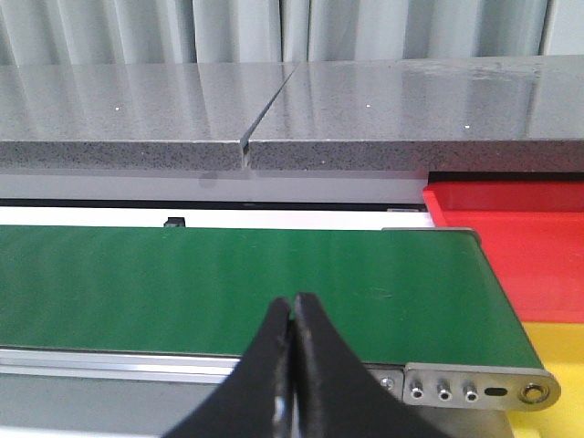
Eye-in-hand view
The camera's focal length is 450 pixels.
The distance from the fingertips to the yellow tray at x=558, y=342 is 29.9 centimeters.
